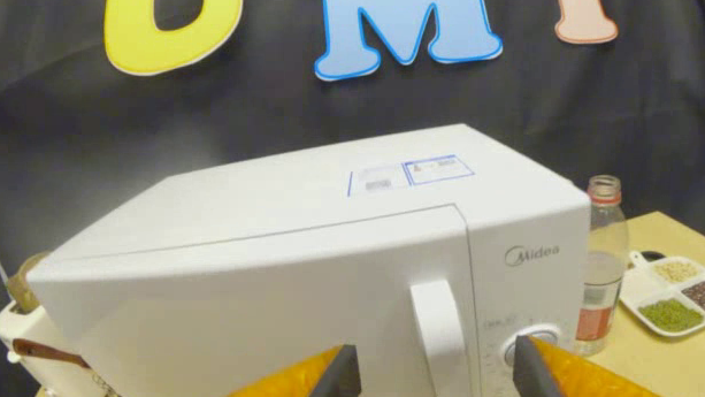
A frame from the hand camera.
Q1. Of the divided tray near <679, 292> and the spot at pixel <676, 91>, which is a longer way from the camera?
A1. The spot at pixel <676, 91>, I'd say.

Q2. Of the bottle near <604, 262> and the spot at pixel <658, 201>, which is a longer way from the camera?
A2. The spot at pixel <658, 201>, I'd say.

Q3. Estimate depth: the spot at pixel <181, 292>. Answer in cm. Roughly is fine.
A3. 21 centimetres from the camera.

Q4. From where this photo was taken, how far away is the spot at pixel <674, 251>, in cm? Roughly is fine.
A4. 43 centimetres or so.

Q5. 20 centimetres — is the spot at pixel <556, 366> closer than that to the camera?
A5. Yes

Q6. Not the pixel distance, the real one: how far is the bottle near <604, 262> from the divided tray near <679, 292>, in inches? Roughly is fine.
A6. Estimated: 9 inches.

